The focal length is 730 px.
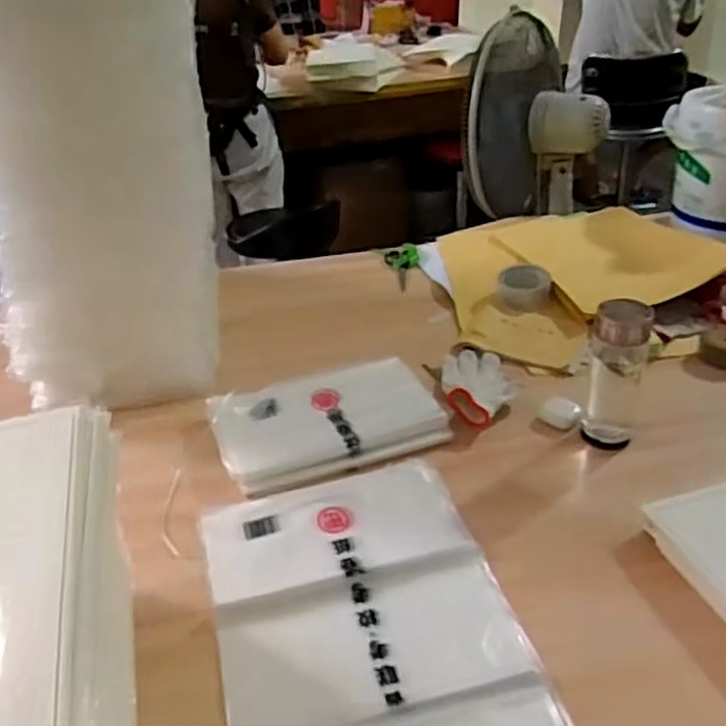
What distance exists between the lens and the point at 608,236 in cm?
129.9

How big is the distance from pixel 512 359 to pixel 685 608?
45.7cm

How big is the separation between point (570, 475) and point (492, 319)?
33.3 cm

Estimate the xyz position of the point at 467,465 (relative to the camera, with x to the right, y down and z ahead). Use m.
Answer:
(0.135, 0.133, 0.944)

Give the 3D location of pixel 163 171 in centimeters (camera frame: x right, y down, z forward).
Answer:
(-24.8, -23.8, 90.0)

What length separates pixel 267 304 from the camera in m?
1.342

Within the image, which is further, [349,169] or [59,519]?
[349,169]

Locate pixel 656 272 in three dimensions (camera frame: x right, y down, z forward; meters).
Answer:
(0.464, -0.143, 1.171)

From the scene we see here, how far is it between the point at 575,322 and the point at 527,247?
0.725ft

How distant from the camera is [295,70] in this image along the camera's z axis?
263.4 centimetres

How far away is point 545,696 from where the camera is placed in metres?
0.651

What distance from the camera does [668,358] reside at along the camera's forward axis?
3.592 feet

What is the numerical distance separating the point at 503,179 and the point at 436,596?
3.816 feet

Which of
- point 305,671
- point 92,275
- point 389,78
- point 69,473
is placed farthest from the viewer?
point 389,78

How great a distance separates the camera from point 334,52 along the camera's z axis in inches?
102.19

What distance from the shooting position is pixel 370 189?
9.466 ft

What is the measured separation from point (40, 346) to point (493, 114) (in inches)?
42.04

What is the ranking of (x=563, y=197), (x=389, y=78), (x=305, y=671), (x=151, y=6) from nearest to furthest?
(x=305, y=671), (x=151, y=6), (x=563, y=197), (x=389, y=78)

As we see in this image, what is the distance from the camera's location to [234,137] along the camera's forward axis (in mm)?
2268

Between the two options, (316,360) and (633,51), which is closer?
(316,360)

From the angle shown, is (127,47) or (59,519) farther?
(127,47)

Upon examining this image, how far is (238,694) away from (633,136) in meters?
2.371

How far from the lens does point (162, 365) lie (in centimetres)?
101.0
